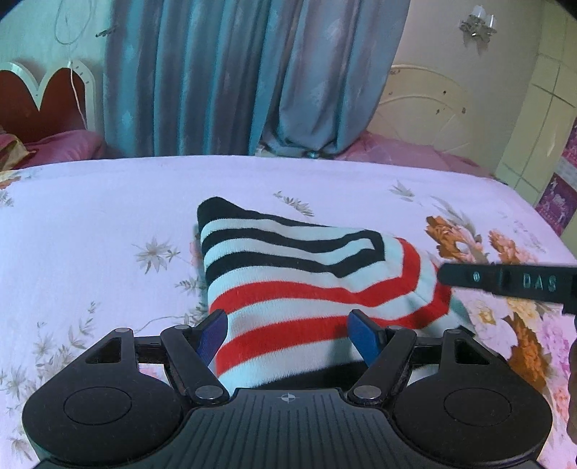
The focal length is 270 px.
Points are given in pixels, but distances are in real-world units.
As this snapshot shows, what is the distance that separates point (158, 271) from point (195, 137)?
49.05 inches

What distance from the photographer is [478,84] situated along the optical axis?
4.459 ft

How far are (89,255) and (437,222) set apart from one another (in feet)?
1.647

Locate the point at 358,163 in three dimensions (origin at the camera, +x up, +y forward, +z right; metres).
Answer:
(0.172, 0.508, 0.141)

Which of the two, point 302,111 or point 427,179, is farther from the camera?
point 302,111

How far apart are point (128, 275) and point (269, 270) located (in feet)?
0.453

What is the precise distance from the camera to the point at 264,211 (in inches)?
13.25

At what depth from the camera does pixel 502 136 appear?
169.9 cm

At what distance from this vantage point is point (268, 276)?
0.205 metres

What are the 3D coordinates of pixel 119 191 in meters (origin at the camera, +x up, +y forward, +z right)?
(0.081, 0.314, -0.232)

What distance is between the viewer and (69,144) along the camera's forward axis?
3.066 ft

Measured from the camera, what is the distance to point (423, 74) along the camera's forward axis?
4.200ft

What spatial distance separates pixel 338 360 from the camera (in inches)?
5.93

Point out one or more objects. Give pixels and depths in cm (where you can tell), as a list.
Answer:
- red heart-shaped headboard (36, 105)
- floral bedsheet (90, 216): 26.8 cm
- small knit garment (296, 274): 21.5 cm
- cream headboard (426, 105): 142.6 cm
- blue curtain (234, 72): 109.3 cm

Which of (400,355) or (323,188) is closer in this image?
(400,355)

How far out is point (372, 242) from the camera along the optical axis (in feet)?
0.889

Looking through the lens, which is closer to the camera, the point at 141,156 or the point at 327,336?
the point at 327,336

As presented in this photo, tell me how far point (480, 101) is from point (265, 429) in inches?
93.64
